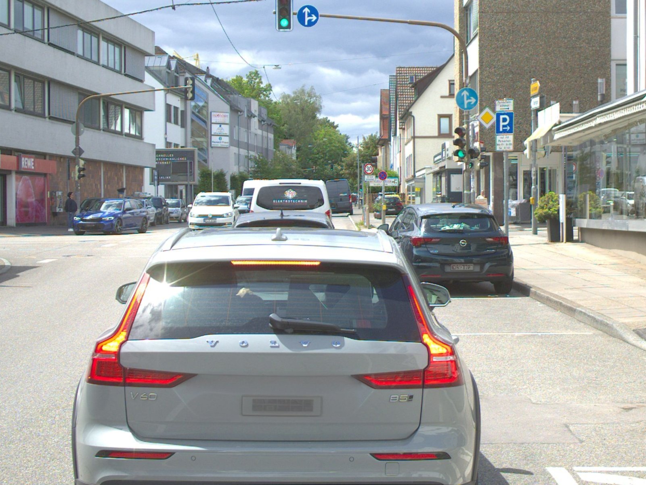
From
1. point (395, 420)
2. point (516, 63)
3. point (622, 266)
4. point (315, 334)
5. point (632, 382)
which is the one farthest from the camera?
point (516, 63)

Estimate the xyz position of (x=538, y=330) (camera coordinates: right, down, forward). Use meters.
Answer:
(2.64, 1.07, 16.96)

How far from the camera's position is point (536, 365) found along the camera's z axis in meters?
13.7

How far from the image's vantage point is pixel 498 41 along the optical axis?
52957mm

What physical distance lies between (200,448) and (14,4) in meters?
59.1

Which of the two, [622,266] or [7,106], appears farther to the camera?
[7,106]

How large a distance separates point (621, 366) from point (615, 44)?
41032 mm

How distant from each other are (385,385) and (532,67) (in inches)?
1907

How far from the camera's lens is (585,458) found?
29.3 ft

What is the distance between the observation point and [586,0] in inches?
2079

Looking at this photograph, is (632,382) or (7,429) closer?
(7,429)

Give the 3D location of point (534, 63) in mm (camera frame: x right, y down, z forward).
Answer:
(8099, -6807, 52918)

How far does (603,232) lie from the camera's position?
3333 centimetres

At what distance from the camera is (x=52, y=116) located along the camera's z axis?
67.2 meters

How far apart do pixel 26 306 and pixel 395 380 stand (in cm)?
1590

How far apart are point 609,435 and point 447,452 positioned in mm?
4387

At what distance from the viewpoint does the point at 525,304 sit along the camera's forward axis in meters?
20.6

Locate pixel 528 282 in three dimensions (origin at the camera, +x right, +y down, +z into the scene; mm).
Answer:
(3474, 672, 23338)

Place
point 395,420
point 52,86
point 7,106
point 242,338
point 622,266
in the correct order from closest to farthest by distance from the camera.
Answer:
point 395,420 → point 242,338 → point 622,266 → point 7,106 → point 52,86

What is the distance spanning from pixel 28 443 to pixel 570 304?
11.5 metres

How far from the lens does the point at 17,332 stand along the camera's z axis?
1689 cm

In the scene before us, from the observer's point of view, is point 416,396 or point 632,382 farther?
point 632,382

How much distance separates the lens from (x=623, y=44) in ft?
174
